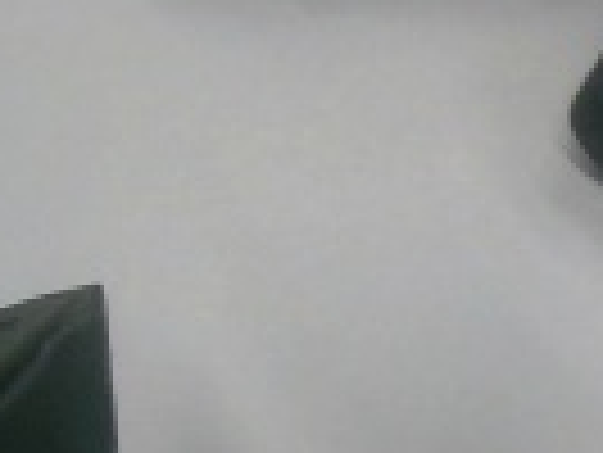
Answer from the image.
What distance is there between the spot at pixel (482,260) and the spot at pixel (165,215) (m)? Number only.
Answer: 0.057
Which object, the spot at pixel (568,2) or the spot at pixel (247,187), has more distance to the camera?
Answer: spot at pixel (568,2)
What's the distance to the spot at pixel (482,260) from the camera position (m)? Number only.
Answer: 0.174
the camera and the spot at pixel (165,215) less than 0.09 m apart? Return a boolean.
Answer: false
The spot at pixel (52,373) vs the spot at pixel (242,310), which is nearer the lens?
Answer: spot at pixel (52,373)
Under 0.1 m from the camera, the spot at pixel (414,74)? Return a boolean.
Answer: false
